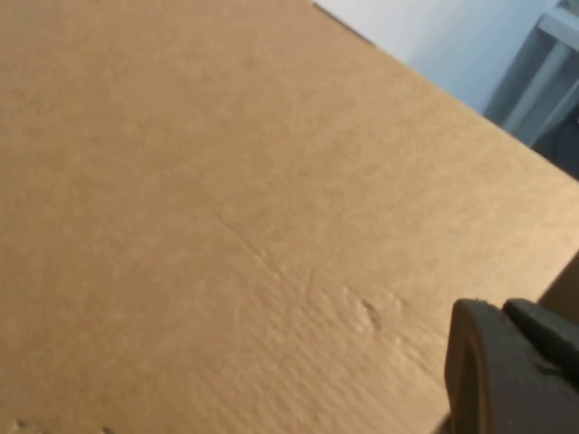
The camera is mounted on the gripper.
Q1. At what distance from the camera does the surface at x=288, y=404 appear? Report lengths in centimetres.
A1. 15.7

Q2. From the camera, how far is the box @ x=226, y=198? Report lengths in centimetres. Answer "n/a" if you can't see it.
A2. 20.5

